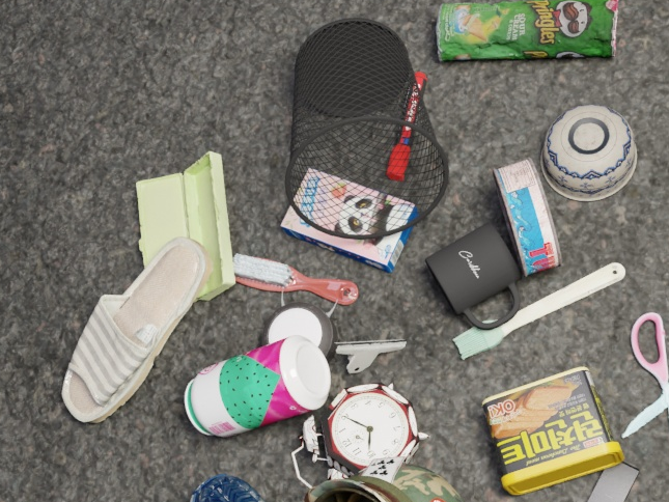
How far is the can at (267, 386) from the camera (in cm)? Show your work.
Edge pixels: (185, 411), (329, 366)
Physical span across the view ≈ 17.7 cm
Span in the image = √((329 - 185)² + (411 - 366)²) = 151 px
Focal length ≈ 950 px
Distance = focal length · physical span / span in the image = 950 · 17.7 / 151 = 111.4 cm
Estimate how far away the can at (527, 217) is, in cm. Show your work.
Edge pixels: (512, 163), (544, 269)
Physical span across the view ≈ 12.8 cm
Span in the image = √((544 - 512)² + (269 - 163)²) = 111 px
Distance = focal length · physical span / span in the image = 950 · 12.8 / 111 = 109.5 cm
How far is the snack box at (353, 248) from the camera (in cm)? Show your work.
Edge pixels: (289, 206), (399, 257)
Physical span across the view ≈ 15.2 cm
Span in the image = √((399 - 289)² + (257 - 206)²) = 121 px
Distance = focal length · physical span / span in the image = 950 · 15.2 / 121 = 119.3 cm
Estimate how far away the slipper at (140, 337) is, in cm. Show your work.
Edge pixels: (187, 237), (72, 416)
Physical span across the view ≈ 26.6 cm
Span in the image = √((187 - 72)² + (416 - 237)²) = 213 px
Distance = focal length · physical span / span in the image = 950 · 26.6 / 213 = 118.6 cm
